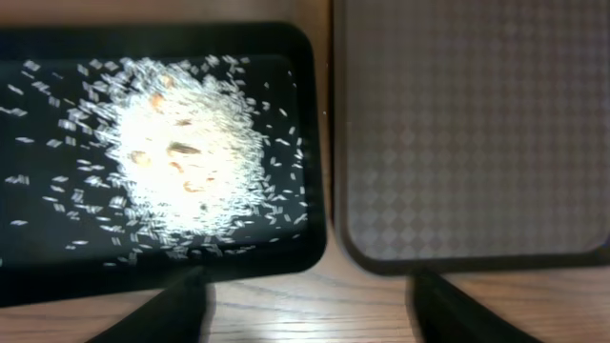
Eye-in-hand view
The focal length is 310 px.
Checking: how far is point (86,68) from my camera right now (cm)? Reply in plain English.
It's 24.5 cm away.

Checking: how far is point (193,51) from my camera right now (cm)? Reply in plain English.
It's 25.0 cm away.

Checking: how far is point (39,206) from my camera right now (cm)? Reply in plain English.
It's 23.9 cm away.

Checking: how far is point (274,105) from my camera right now (cm)? Reply in plain English.
It's 26.4 cm away.

Checking: how far is point (123,220) from my camera right now (cm)? Reply in plain English.
It's 24.6 cm away.

Checking: how far is point (539,133) from my camera right now (cm)? Reply in plain English.
It's 29.5 cm away.

Is point (115,169) more than 60 cm from where the picture was taken? True or false?
False.

